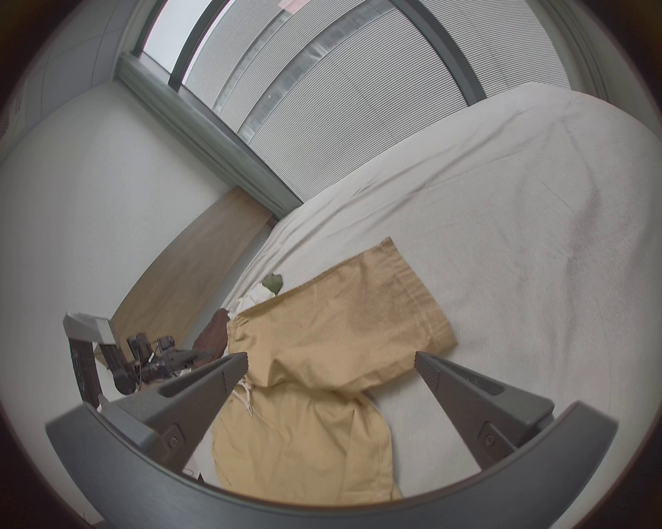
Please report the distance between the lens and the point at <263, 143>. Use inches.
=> ~43.6 inches
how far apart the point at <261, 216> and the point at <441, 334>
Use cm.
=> ~144.4 centimeters
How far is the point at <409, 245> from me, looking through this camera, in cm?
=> ~28.7 centimeters
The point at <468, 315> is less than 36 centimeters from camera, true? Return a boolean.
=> True
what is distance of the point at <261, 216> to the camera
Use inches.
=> ~53.2 inches
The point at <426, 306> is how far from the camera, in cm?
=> ~19.3 centimeters
